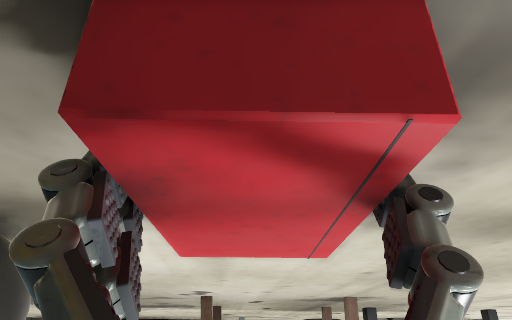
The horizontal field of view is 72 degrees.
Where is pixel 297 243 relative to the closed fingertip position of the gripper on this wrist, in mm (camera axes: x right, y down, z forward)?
(22, 36, 31)

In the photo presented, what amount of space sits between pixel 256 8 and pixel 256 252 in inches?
5.46

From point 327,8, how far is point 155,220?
4.02 inches

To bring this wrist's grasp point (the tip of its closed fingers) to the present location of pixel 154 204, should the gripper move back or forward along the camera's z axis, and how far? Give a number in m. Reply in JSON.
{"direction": "back", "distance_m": 0.019}

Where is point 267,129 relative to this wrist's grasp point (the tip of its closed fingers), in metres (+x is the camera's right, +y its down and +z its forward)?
(0.003, -0.013, -0.065)

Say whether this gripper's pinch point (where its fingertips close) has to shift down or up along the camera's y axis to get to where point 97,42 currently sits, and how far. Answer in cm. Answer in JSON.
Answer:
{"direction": "up", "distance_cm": 3.4}

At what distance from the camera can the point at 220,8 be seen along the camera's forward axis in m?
0.09

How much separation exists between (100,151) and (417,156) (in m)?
0.08

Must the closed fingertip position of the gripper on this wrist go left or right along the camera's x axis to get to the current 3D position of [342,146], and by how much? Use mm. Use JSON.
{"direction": "right", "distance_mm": 22}

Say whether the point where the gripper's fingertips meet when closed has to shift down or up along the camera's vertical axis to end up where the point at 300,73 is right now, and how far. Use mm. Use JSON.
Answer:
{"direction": "up", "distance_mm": 26}

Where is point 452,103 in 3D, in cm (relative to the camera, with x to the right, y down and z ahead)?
(4.4, -1.3, 7.9)

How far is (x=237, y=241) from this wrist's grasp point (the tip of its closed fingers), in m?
0.05

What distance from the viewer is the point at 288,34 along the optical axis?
8.8cm

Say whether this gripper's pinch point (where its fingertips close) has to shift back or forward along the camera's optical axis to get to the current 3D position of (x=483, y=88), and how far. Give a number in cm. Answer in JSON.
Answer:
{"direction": "forward", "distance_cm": 3.9}

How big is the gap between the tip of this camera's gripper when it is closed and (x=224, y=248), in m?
0.06

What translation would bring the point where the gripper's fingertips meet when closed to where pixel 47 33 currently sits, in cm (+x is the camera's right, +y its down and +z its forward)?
(-9.0, -6.1, 0.8)

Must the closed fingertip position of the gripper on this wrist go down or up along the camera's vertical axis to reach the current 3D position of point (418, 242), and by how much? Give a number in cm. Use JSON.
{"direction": "down", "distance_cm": 1.7}

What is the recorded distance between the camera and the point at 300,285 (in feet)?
2.86

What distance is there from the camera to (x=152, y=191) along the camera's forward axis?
0.379ft

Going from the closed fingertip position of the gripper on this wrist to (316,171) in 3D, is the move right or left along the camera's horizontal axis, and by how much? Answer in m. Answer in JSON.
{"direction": "right", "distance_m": 0.018}
